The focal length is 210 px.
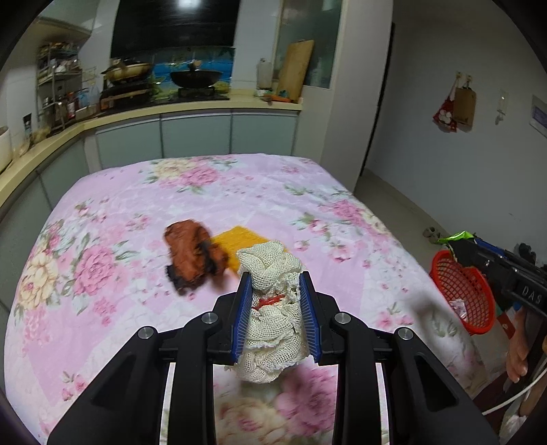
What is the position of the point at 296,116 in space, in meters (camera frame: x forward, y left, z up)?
(1.077, -0.134, 0.628)

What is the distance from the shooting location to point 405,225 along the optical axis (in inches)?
64.33

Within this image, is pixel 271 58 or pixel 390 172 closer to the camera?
pixel 271 58

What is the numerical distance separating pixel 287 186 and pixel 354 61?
823mm

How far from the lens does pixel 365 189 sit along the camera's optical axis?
2.076 metres

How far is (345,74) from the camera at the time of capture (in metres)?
0.735

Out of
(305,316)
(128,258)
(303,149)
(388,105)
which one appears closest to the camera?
(305,316)

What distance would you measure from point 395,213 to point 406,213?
0.535ft

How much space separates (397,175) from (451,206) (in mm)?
733

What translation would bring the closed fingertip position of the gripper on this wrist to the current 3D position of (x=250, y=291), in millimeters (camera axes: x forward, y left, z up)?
(-18, 12, 0)

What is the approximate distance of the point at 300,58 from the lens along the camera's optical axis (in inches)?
35.29

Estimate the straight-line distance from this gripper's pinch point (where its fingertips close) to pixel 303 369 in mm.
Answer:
102

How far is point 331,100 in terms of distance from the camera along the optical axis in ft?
2.686

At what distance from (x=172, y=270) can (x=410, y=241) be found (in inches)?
69.38

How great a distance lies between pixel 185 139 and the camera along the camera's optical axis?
3.047ft

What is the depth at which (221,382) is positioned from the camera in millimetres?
139

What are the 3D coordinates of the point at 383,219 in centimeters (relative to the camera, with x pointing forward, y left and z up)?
(166.6, -95.8, 7.4)

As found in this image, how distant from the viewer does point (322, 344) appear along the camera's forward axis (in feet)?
0.220

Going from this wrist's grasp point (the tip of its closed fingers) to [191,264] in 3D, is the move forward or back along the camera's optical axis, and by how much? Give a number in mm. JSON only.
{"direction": "forward", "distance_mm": 70}

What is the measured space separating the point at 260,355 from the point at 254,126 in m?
1.117

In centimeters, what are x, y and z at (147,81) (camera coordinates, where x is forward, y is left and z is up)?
(77.7, 67.7, 78.2)

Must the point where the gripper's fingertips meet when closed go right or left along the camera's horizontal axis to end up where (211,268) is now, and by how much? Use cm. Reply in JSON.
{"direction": "left", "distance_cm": 5.8}

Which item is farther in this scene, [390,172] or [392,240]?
[390,172]

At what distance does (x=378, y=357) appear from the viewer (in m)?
0.064

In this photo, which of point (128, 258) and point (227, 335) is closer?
point (227, 335)

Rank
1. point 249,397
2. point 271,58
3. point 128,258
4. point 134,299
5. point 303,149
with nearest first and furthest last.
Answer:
1. point 249,397
2. point 134,299
3. point 128,258
4. point 303,149
5. point 271,58

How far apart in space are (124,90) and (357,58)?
1.169 metres
